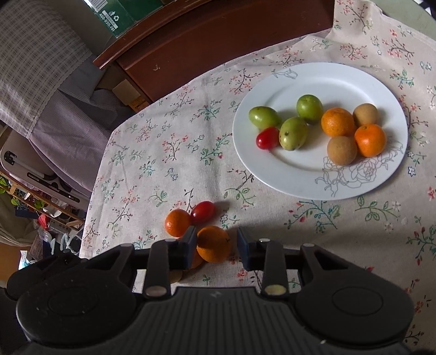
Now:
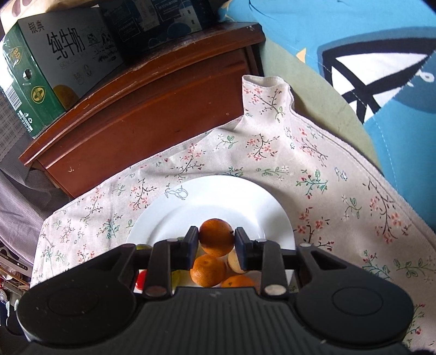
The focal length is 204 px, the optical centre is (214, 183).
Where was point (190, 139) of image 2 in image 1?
[285, 42]
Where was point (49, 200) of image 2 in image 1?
[114, 119]
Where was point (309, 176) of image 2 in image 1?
[398, 74]
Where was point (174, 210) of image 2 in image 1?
[285, 88]
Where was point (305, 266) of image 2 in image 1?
on the gripper
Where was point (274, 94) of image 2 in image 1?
[362, 8]
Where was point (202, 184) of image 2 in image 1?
[310, 68]
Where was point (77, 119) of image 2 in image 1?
[176, 11]
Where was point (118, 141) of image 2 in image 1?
[215, 36]
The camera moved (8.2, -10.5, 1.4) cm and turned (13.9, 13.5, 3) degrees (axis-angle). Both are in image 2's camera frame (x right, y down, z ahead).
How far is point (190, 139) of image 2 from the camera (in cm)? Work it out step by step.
Same point in image 1: (285, 42)
Lens distortion: too large to triangulate
Estimated depth ~ 34.6 cm
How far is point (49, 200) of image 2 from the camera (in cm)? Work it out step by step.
Same point in image 1: (114, 119)
Lens distortion: too large to triangulate
Estimated depth ~ 48.4 cm
